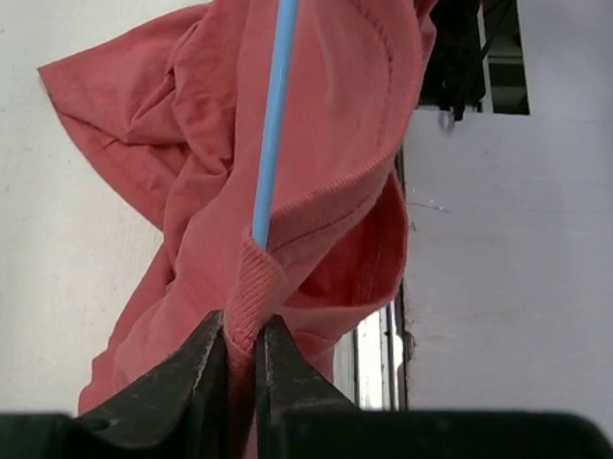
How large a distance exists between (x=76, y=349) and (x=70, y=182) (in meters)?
0.145

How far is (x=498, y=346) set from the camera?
0.462 metres

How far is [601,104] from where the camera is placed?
1.779 ft

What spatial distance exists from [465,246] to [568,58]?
0.224m

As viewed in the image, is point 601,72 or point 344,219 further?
point 601,72

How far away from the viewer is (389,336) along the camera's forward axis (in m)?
0.456

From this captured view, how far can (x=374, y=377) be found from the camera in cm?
44.6

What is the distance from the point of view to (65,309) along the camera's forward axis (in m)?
0.436

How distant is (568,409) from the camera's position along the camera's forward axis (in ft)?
1.484

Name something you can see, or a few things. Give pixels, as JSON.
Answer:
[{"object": "blue wire", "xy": [276, 91]}]

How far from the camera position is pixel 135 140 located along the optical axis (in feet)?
1.549

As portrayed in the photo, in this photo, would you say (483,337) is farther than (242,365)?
Yes

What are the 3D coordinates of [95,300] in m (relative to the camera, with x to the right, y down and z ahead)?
(-0.175, 0.058, 0.441)

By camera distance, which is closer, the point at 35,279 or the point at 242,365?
the point at 242,365

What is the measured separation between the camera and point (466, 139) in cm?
51.5

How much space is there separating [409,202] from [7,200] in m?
0.349

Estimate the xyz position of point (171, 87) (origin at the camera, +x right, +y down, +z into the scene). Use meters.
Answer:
(-0.117, -0.123, 0.477)

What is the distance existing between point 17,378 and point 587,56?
59.2cm
